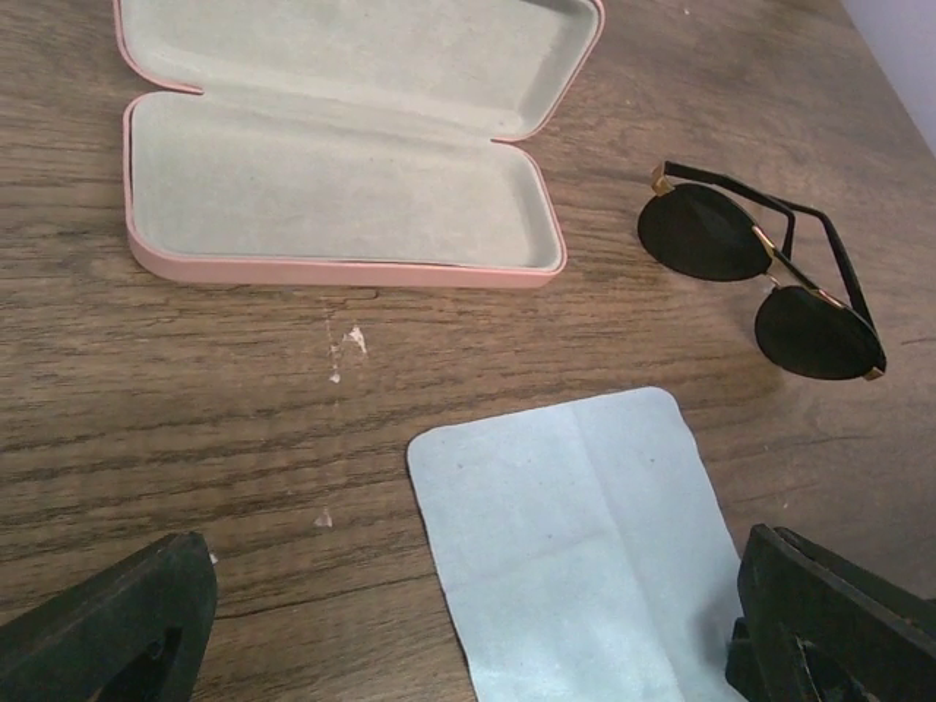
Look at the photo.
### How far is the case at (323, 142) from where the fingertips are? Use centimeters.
Approximately 18.6 cm

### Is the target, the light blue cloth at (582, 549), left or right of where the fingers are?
Right

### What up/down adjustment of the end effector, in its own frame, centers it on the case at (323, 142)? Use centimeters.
5.3 cm up

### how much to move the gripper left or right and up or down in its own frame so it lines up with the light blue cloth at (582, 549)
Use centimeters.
3.9 cm to the right, then 8.2 cm down

